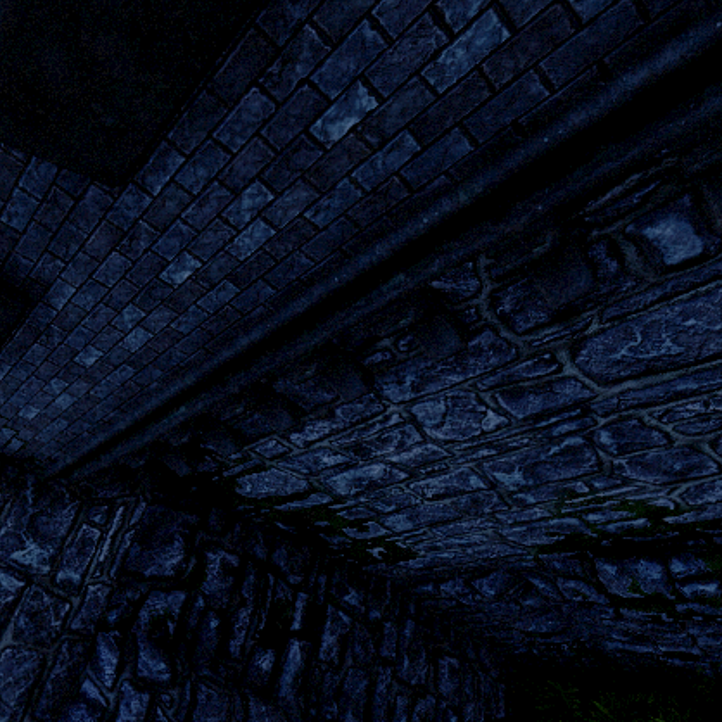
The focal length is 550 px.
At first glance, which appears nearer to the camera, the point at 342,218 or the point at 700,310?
the point at 342,218

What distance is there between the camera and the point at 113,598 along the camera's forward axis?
6.88 metres

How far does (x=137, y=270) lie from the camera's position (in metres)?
3.61

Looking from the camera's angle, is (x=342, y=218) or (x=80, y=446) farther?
(x=80, y=446)

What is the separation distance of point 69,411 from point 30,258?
2.09 metres

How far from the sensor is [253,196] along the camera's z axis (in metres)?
3.06

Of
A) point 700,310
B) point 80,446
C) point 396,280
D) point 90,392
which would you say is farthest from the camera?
point 80,446

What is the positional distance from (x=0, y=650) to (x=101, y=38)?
6.65 m

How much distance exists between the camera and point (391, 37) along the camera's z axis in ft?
7.86

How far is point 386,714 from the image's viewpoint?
329 inches

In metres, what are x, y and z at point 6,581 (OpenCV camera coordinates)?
(-4.20, 2.60, 6.10)

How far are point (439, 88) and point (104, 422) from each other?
4.38 meters

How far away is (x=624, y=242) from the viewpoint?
12.0 ft

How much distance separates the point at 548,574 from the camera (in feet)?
27.2

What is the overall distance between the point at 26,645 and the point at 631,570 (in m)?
7.66

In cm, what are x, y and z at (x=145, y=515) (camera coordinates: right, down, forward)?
(-313, 225, 768)

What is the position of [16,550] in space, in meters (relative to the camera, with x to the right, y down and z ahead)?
(-4.17, 2.29, 6.28)

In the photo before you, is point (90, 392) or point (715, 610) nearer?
point (90, 392)

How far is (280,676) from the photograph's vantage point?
7566mm

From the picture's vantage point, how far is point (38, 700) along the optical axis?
5.94 meters

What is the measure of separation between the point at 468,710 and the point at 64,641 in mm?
7006

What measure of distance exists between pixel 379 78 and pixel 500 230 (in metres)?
1.06

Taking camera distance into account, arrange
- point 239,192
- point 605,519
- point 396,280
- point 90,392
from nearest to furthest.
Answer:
1. point 239,192
2. point 396,280
3. point 90,392
4. point 605,519
